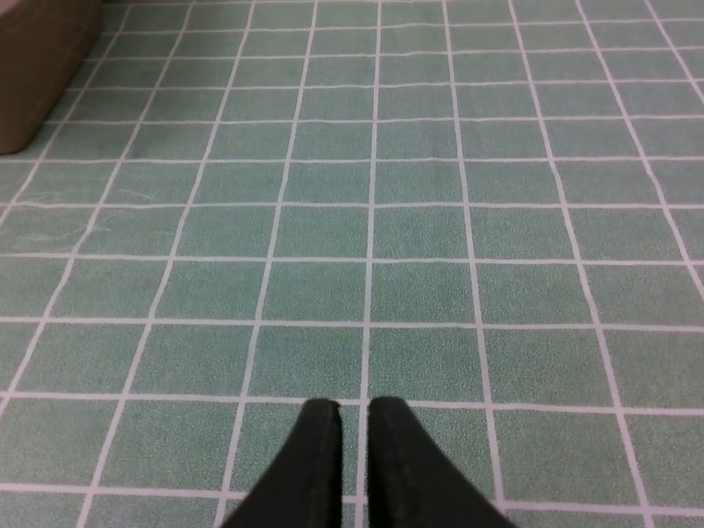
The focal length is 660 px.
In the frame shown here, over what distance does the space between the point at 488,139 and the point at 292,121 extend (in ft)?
0.385

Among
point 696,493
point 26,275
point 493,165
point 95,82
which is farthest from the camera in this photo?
point 95,82

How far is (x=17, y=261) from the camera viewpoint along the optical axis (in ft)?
1.071

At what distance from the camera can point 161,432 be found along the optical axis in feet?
0.836

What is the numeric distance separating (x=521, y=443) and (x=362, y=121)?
0.226m

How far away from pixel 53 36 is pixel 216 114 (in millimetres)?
107

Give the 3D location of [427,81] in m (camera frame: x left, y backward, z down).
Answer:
(-0.049, -0.433, -0.118)

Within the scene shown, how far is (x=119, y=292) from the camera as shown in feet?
1.015

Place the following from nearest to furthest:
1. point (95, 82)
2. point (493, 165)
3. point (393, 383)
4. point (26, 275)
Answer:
point (393, 383), point (26, 275), point (493, 165), point (95, 82)

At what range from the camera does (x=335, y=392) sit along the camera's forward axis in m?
0.265

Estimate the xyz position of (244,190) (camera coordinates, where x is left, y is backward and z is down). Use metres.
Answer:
(0.058, -0.361, -0.040)

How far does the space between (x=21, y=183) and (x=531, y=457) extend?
1.003 feet

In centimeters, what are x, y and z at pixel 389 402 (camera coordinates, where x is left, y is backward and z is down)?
(-0.6, -11.3, 2.4)

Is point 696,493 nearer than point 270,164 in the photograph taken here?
Yes

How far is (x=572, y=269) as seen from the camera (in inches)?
12.14

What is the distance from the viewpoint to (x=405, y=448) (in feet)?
0.311

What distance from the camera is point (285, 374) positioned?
272mm

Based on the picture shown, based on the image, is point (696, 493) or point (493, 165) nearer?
point (696, 493)

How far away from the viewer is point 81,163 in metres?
0.383

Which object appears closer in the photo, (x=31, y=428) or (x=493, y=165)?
(x=31, y=428)

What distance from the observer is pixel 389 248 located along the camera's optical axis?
323 mm

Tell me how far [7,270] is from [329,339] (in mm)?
165

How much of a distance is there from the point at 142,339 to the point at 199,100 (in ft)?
0.647
